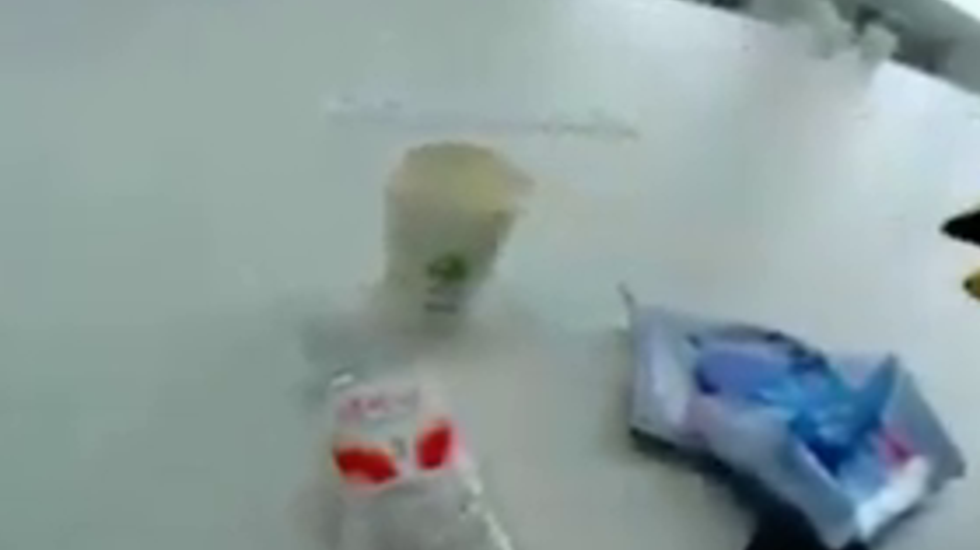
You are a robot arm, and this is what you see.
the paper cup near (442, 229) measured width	2.4 inches
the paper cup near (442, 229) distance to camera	13.2 inches
